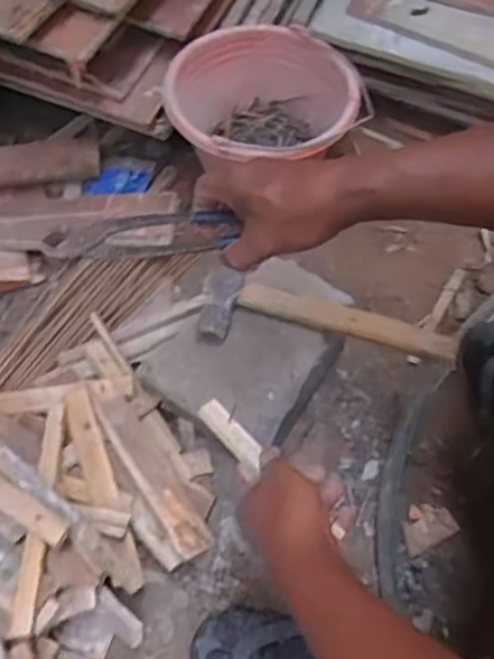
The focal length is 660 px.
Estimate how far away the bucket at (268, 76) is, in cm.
91.0
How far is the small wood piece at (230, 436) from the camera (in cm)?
55.0
